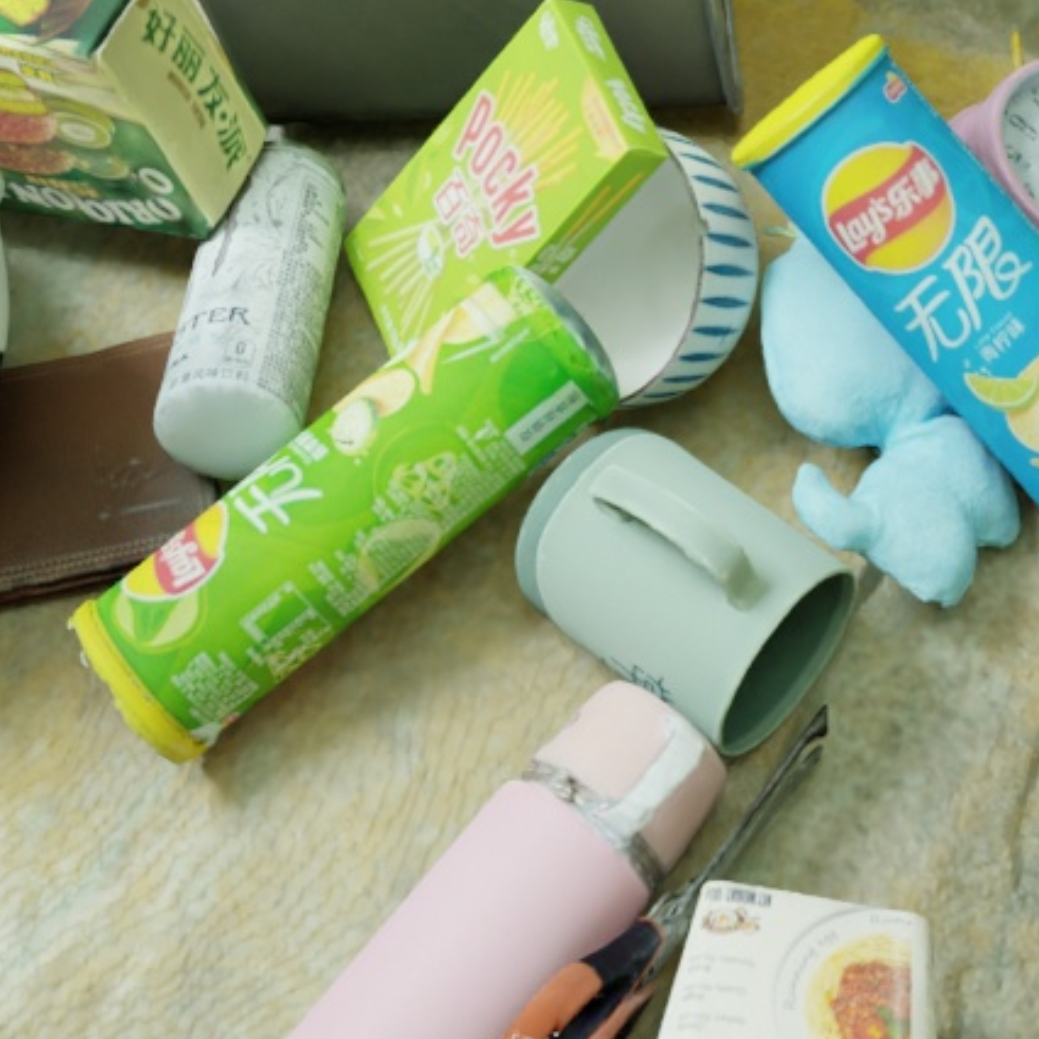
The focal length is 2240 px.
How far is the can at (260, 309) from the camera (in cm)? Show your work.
Edges: (296, 142), (213, 479)
Real span across the line of sight ≈ 14.2 cm
Apparent span = √((296 - 213)² + (479 - 142)²) = 347 px
Depth = focal length × real span / apparent span = 2240 × 14.2 / 347 = 91.7 cm
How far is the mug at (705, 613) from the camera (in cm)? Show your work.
Edges: (539, 486), (814, 684)
Real span across the line of sight ≈ 12.4 cm
Apparent span = √((814 - 539)² + (684 - 486)²) = 339 px
Depth = focal length × real span / apparent span = 2240 × 12.4 / 339 = 81.9 cm
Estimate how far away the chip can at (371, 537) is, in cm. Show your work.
Edges: (113, 701), (583, 322)
Real span across the line of sight ≈ 22.8 cm
Apparent span = √((583 - 113)² + (701 - 322)²) = 604 px
Depth = focal length × real span / apparent span = 2240 × 22.8 / 604 = 84.6 cm
